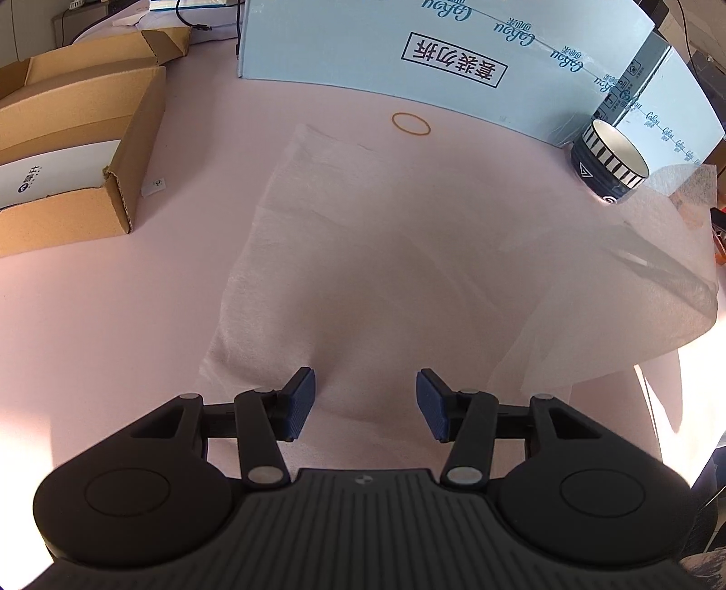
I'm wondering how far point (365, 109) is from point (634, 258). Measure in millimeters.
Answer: Estimated: 382 millimeters.
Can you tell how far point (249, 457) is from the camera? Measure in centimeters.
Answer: Depth: 6.7 centimeters.
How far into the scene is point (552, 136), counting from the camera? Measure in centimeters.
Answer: It's roughly 40.9 centimeters from the lens.
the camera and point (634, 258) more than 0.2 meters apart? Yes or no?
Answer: Yes.
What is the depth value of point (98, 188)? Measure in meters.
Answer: That's 0.136 meters.
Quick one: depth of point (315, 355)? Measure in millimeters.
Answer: 176 millimeters.
